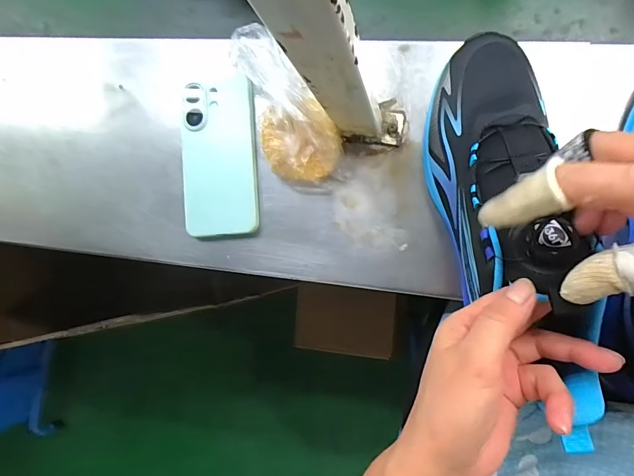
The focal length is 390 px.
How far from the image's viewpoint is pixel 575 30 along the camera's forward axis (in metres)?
0.339

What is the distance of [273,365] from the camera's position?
1.272 meters

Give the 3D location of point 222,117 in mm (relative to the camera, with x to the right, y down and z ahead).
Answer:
(-94, -121, 404)

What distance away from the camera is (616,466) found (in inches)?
8.74

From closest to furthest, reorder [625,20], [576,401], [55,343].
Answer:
[576,401] < [625,20] < [55,343]

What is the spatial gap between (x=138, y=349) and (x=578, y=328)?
1.186 metres

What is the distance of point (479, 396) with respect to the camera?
0.626ft

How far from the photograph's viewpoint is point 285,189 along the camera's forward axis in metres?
0.397

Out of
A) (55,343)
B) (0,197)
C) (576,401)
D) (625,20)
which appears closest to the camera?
(576,401)

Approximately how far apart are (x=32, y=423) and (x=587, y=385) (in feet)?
4.764

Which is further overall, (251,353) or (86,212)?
(251,353)

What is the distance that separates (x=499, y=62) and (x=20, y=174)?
1.623 feet

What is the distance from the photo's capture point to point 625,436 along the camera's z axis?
23.0 centimetres

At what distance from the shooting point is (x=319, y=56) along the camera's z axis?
22.1cm

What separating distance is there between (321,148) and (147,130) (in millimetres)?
207

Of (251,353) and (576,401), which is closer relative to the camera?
(576,401)

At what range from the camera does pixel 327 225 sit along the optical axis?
38.2 cm

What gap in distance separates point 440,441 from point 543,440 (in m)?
0.123

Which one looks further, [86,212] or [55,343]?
[55,343]

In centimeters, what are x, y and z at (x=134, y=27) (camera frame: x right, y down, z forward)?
(-21.3, -24.8, 48.2)

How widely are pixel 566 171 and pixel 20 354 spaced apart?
4.384ft

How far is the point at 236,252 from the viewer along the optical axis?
0.407 metres

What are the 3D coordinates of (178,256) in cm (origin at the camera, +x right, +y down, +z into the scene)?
(-14.4, 2.0, 42.5)
